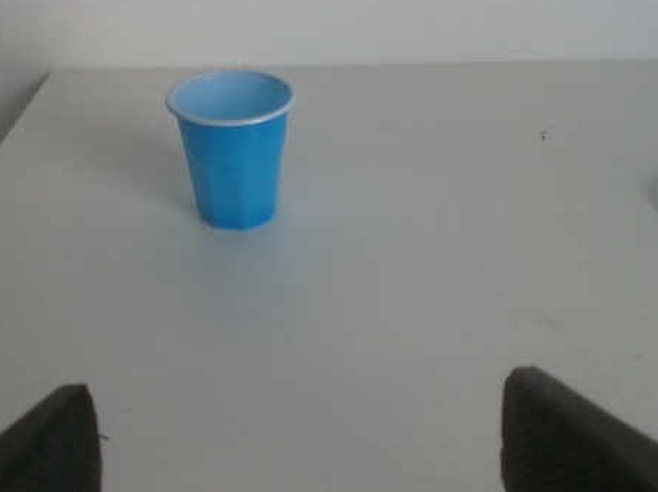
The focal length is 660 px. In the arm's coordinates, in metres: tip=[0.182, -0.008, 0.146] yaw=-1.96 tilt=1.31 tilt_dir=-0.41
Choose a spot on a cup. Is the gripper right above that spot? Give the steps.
Cup: pixel (230, 106)
Spot straight below the gripper: below the image
Offset right in the image ~ -0.032 m
Offset up in the image ~ 0.317 m
Image right, in the arm's axes = (cos(yaw), sin(yaw)) = (cos(-1.96), sin(-1.96)) = (-0.379, -0.925)
Image up, in the arm's axes = (-sin(yaw), cos(yaw)) = (0.925, -0.379)
Move = offset right * image right + offset up * image up = -0.032 * (-0.379, -0.925) + 0.317 * (0.925, -0.379) = (0.305, -0.091) m
New position = tip + move = (0.182, -0.008) + (0.305, -0.091) = (0.487, -0.099) m
Distance to move = sqrt(0.305**2 + (-0.091)**2) = 0.318 m
Lined up (within 0.02 m)? 0.318 >= 0.02, so no
